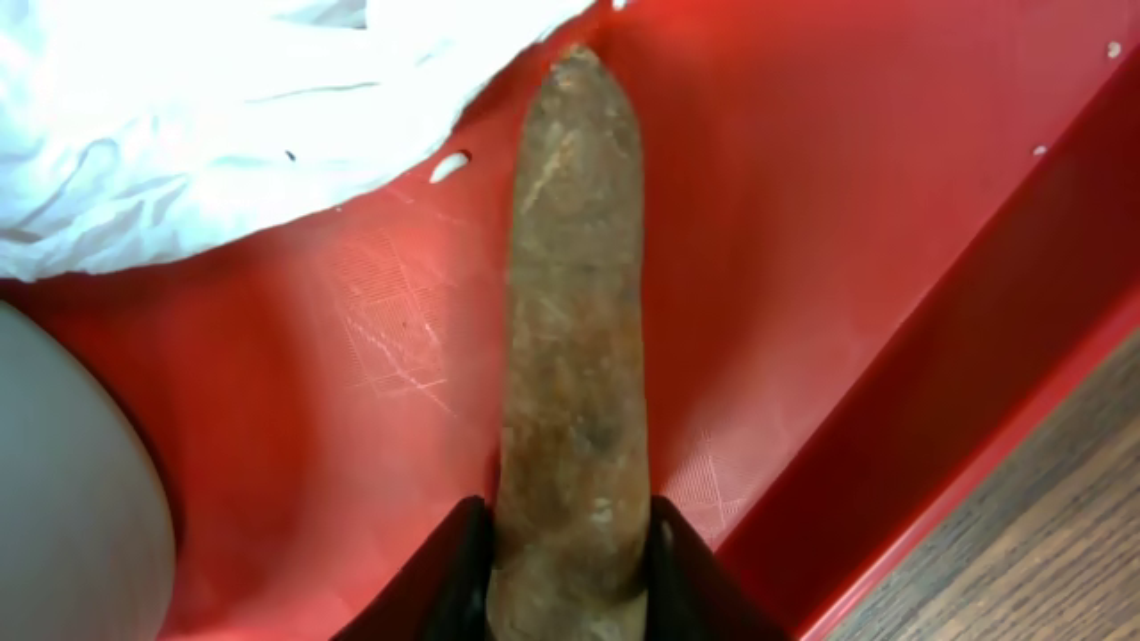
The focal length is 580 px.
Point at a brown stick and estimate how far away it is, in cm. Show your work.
Position in the image: (572, 508)
Opposite edges: (509, 342), (641, 347)
Apparent size = sqrt((641 - 509)**2 + (347 - 342)**2) = 132 px
Physical size ~ 1.7 cm
Distance from the camera = focal length * physical size / apparent size = 580 * 1.7 / 132 = 7.5 cm
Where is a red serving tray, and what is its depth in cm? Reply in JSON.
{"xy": [893, 296], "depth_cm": 8.7}
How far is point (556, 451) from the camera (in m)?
0.072
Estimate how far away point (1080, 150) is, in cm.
7.7
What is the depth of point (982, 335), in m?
0.082
